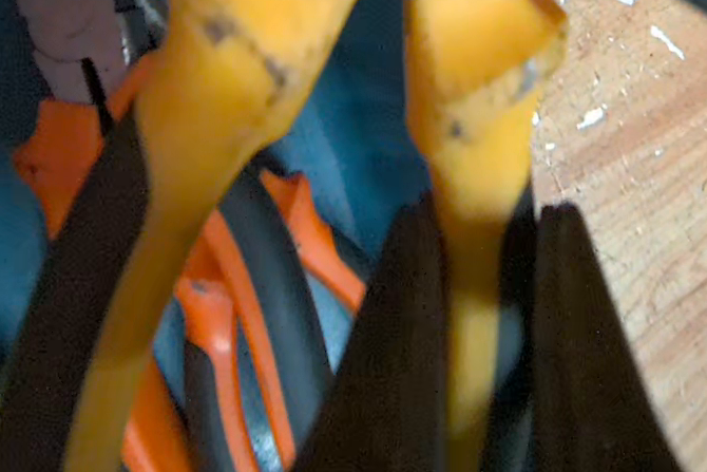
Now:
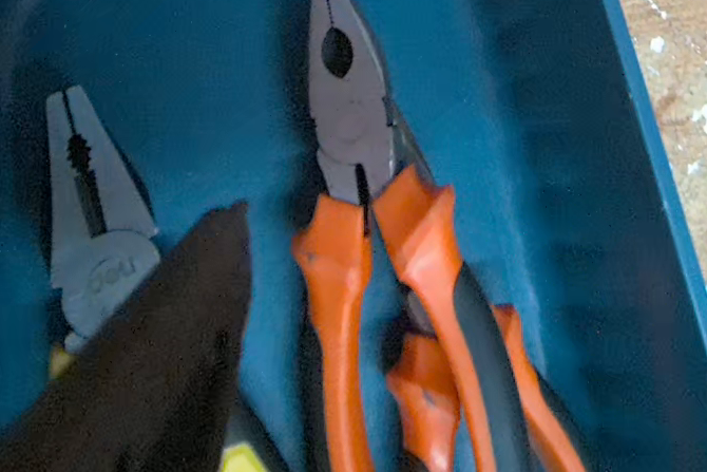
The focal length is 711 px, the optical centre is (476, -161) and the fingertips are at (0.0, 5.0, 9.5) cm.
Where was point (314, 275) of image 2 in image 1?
[41, 185]
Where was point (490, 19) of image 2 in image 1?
out of view
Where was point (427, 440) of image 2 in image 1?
[207, 329]
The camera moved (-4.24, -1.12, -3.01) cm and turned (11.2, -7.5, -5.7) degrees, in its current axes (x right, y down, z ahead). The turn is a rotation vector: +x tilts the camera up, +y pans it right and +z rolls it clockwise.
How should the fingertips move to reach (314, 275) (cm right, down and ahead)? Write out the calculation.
Same point in image 1: (41, 185)
Lens distortion: small
Corrected for the turn = (41, 185) rotated by (-11.2, 7.5, 5.7) degrees = (80, 297)
Shift in x = 80 − 314 = -234 px
Pixels from centre = 80 − 476 = -396 px
Depth = (focal length × move right − pixels from centre × move ahead) / shift = (711 × (-4.24) − (-396) × (-3.01)) / (-234) = (-3014.64 − 1191.96) / (-234) = -4206.6 / (-234) = 18.0 cm
Right of the camera ≈ -4.1 cm
Down from the camera ≈ 10.4 cm
From the fingertips = (right, down, depth) − fingertips = (-4.1, 10.4, 18.0) − (0.0, 5.0, 9.5) = (-4.1, 5.4, 8.5) cm
Between the fingers? no
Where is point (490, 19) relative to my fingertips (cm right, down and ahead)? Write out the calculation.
Same point in image 1: out of view, so can't triangulate
Depth by eye ≈ 23.7 cm
Right of the camera ≈ 0.5 cm
Down from the camera ≈ 5.6 cm
From the fingertips = (right, down, depth) − fingertips = (0.5, 5.6, 23.7) − (0.0, 5.0, 9.5) = (0.5, 0.6, 14.2) cm
Between the fingers? no
